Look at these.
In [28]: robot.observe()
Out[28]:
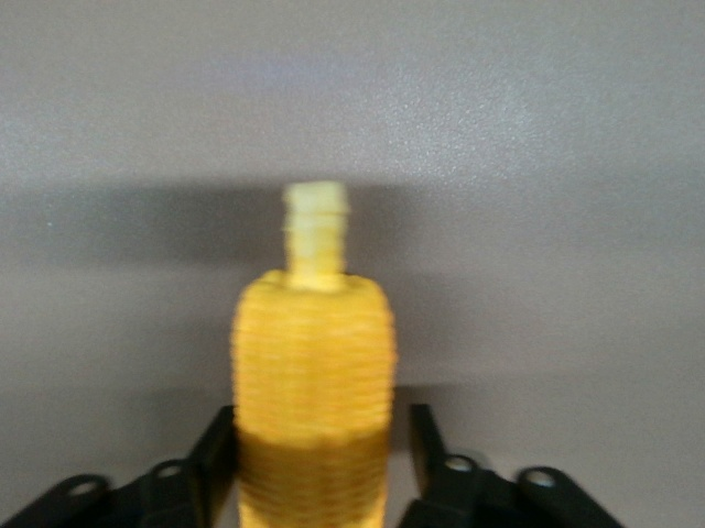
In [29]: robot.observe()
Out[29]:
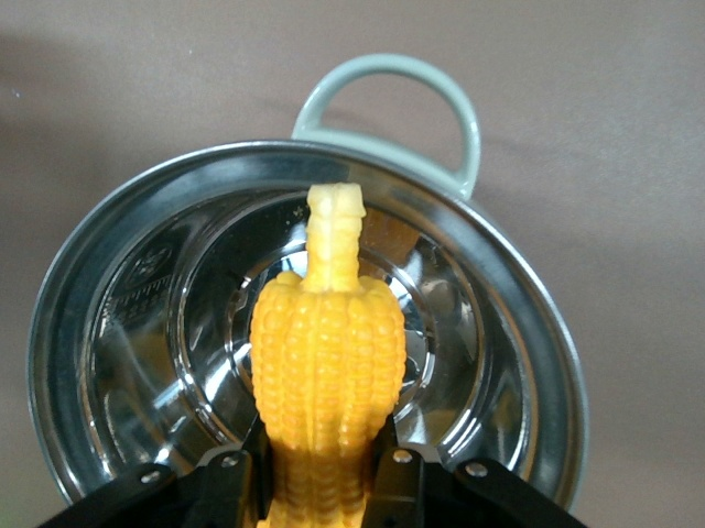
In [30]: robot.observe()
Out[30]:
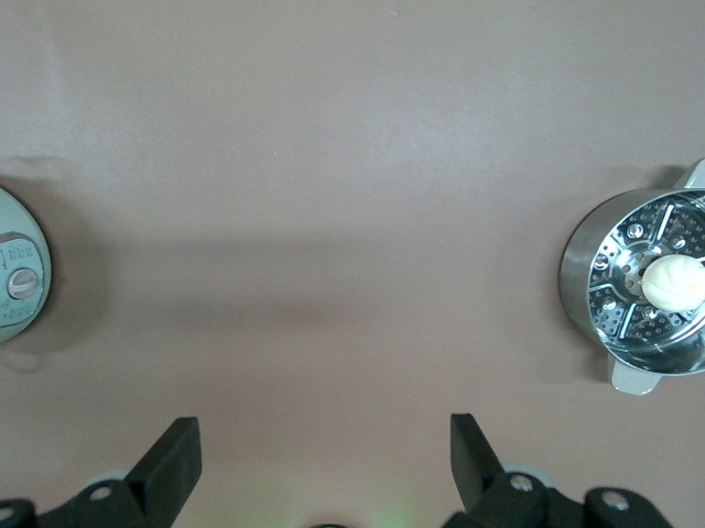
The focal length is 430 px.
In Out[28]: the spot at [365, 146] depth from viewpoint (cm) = 14
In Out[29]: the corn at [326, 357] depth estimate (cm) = 12
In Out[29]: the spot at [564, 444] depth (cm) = 16
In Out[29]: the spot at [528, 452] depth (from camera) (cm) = 18
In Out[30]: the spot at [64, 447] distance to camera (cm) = 68
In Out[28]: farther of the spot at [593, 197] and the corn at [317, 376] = spot at [593, 197]
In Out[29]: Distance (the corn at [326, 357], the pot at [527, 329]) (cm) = 8
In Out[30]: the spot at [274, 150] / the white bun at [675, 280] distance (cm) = 54
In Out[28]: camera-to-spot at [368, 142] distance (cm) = 14
